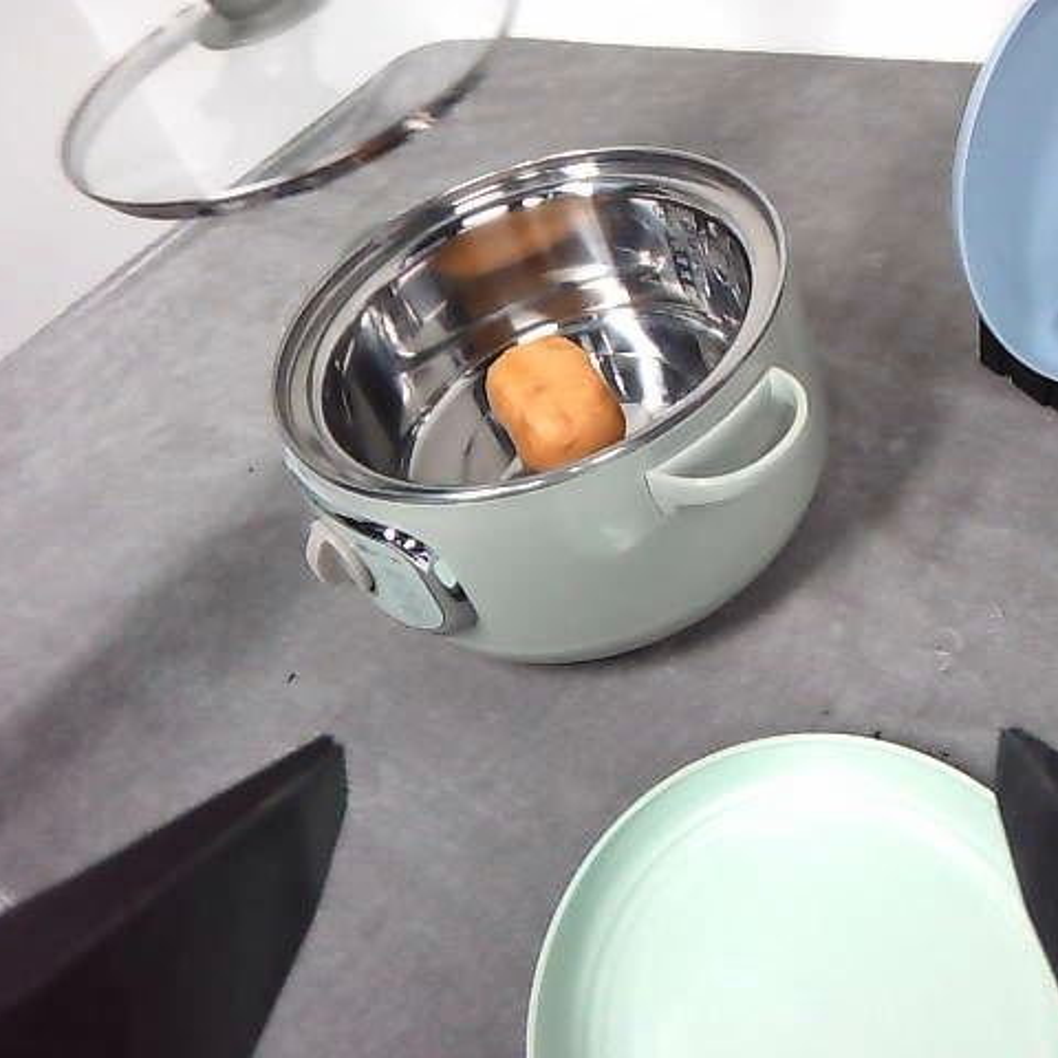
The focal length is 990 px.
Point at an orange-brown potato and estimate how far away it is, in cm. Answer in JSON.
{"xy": [552, 402], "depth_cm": 45.9}
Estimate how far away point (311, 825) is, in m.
0.11
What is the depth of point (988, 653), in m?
0.43
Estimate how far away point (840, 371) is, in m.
0.57
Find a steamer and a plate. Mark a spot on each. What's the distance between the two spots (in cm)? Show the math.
Steamer: pixel (589, 552), depth ≈ 39.7 cm
Plate: pixel (805, 929), depth ≈ 36.9 cm
Difference across the image ≈ 16.1 cm
Depth difference = 39.7 - 36.9 = 2.8 cm
Total distance = √(difference across the image² + depth difference²) = √(16.1² + 2.8²) = 16.3 cm
